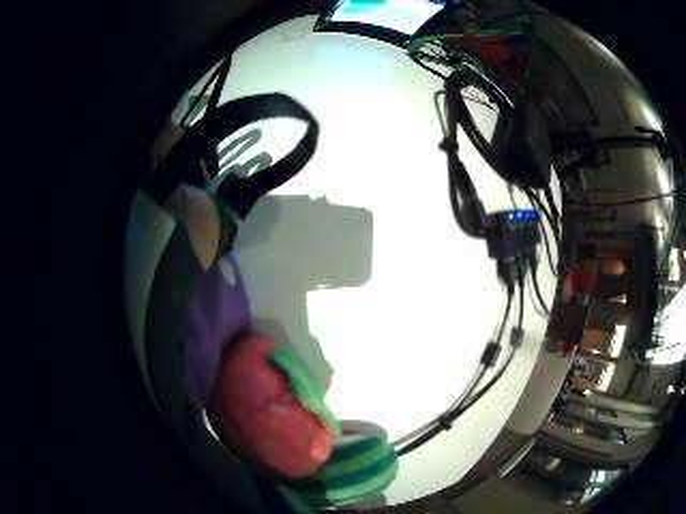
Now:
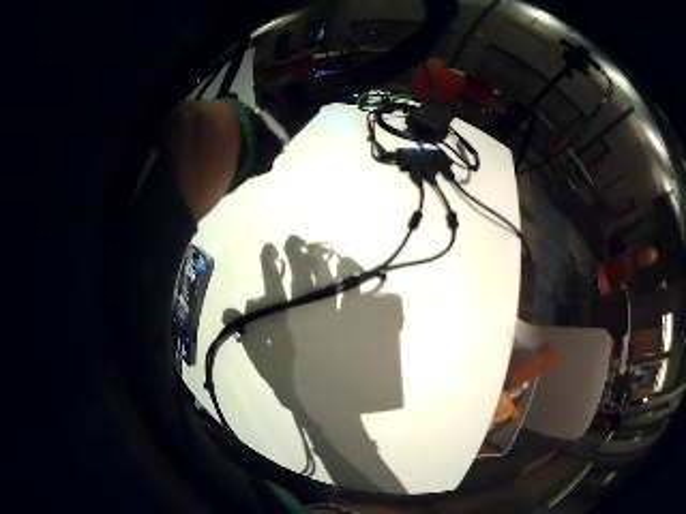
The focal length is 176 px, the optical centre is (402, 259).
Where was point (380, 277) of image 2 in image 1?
[444, 417]
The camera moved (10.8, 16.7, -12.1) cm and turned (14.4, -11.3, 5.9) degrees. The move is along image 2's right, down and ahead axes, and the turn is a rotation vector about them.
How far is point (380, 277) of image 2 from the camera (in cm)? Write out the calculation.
Match in image 1: (444, 417)
Lens distortion: too large to triangulate
Depth by eye ≈ 19.4 cm
